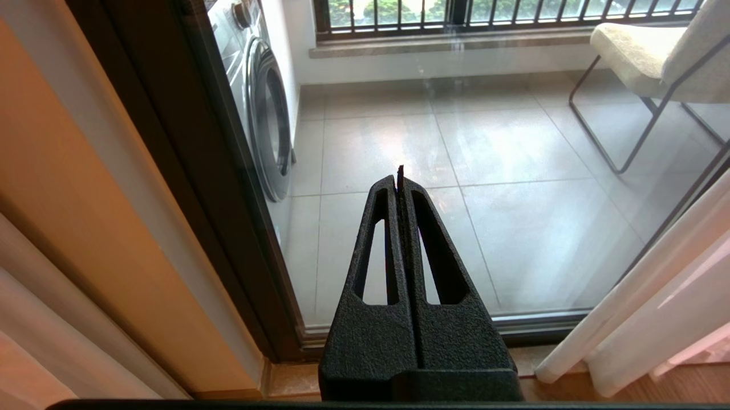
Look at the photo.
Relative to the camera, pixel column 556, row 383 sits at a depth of 38 in.
